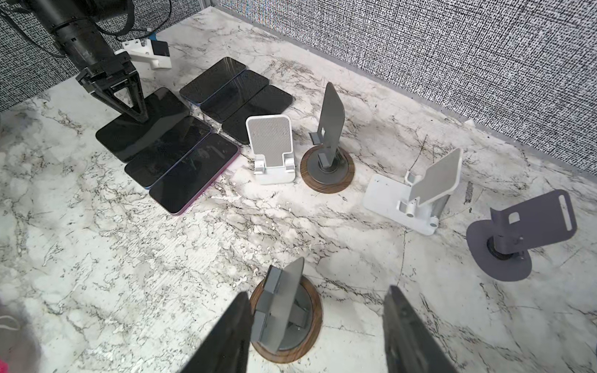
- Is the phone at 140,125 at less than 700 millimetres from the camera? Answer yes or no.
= Yes
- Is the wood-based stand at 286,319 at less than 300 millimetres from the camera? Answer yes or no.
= Yes
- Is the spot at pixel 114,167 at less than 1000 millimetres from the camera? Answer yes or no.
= Yes
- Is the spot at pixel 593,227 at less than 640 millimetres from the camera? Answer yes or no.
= Yes
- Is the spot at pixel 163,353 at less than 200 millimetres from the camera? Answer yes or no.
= No
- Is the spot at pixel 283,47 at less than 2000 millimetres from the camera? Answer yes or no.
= Yes
